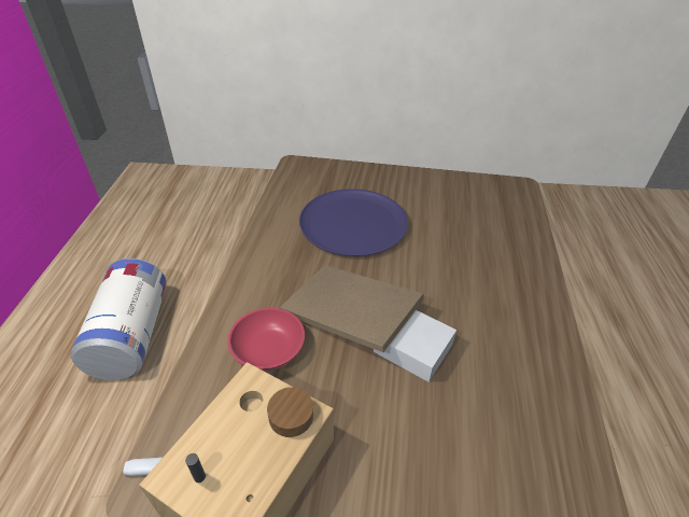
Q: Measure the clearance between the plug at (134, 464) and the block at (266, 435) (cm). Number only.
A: 1.6
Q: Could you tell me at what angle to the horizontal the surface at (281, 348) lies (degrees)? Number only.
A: 2
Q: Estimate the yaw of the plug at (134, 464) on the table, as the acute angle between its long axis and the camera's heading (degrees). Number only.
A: 85
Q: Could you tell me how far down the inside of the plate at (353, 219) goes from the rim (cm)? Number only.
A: 0.9
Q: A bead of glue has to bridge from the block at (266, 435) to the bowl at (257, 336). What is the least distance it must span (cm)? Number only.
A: 1.6
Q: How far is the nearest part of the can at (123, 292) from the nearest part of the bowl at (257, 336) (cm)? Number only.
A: 8.1
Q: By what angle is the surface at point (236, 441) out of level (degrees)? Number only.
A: 0
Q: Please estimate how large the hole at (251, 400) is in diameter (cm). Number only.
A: 2.0
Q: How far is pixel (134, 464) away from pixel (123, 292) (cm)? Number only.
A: 17.1
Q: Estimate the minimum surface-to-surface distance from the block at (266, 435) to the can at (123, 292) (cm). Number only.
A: 10.6
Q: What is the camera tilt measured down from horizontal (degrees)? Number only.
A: 42
